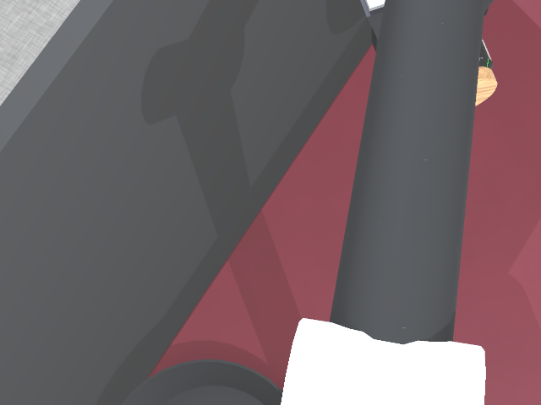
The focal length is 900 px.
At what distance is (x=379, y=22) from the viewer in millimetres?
702

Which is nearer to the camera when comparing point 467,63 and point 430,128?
point 430,128

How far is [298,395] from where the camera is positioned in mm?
314

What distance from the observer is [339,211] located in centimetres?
109.7

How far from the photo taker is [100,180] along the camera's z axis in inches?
29.99

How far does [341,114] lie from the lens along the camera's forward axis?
3.706 ft

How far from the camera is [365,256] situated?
0.353 m

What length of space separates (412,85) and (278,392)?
2.205ft

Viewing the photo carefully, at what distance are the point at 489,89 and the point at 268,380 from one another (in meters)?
0.429

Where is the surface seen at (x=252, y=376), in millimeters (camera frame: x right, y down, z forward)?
(-21, 198, 1019)

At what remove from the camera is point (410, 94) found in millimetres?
388

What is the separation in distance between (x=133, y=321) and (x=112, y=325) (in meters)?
0.062

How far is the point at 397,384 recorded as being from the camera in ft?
1.029

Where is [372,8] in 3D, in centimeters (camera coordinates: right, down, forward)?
(7.7, -14.7, 68.0)

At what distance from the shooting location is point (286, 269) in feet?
3.559

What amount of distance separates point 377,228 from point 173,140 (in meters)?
0.523

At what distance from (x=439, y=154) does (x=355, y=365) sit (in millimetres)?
104

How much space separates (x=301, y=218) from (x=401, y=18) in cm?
69.1

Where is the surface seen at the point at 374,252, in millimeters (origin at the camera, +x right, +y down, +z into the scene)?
(41, 20, 352)
